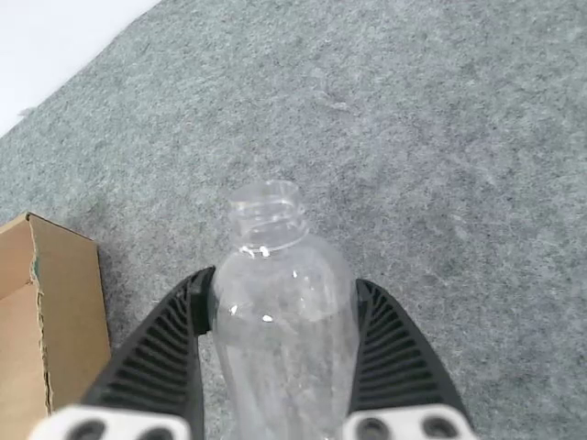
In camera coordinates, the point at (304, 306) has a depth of 0.130 m.
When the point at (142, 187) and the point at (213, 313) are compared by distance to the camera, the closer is the point at (213, 313).
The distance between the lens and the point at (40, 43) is 0.344 m.
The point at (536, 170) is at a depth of 0.211 m.
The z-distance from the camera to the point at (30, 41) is 0.338 m.
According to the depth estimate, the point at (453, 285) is 0.204 m from the camera.
